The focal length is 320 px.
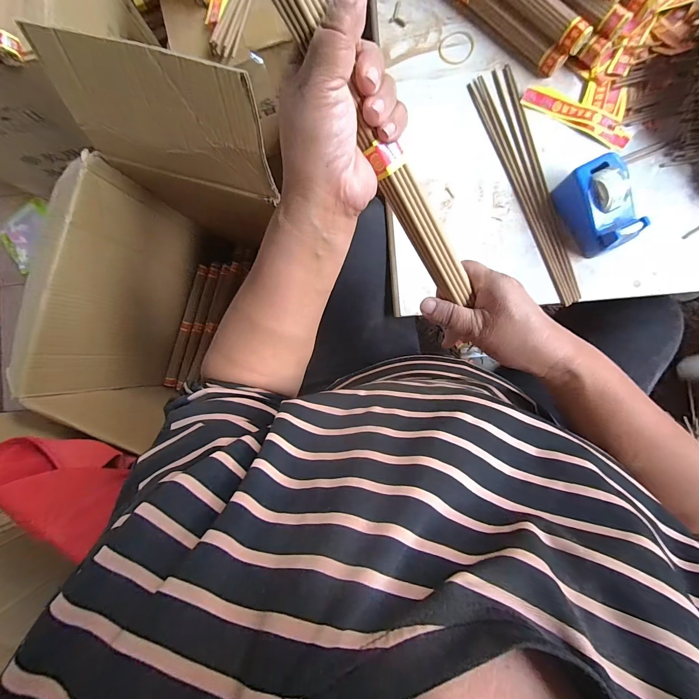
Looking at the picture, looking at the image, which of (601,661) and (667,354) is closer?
(601,661)

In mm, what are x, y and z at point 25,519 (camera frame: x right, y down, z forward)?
(-402, 210, 401)

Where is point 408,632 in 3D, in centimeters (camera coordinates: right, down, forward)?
(2.3, 10.9, 12.4)

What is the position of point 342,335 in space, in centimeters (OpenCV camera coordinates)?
(-1.0, -1.9, 45.3)

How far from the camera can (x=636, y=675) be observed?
127 millimetres

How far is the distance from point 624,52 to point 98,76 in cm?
64.6

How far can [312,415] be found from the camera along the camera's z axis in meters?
0.224

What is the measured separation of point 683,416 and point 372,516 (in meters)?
0.707

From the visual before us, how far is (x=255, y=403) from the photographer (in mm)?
262

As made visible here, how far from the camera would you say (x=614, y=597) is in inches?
5.69

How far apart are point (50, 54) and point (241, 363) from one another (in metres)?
0.470

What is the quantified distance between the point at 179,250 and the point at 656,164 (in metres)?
0.865

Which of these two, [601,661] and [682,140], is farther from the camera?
[682,140]

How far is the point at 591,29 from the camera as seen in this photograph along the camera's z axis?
0.369 m

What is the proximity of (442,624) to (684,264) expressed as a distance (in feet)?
1.608

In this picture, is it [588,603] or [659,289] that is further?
[659,289]

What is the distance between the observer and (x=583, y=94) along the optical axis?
1.325ft

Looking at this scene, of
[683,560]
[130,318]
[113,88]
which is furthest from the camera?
[130,318]

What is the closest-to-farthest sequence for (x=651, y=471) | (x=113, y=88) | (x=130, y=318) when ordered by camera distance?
(x=651, y=471)
(x=113, y=88)
(x=130, y=318)

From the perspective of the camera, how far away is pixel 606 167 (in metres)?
0.355

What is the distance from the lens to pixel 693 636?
0.134 metres

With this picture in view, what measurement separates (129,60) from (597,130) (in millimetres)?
555

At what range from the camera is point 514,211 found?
0.412 metres
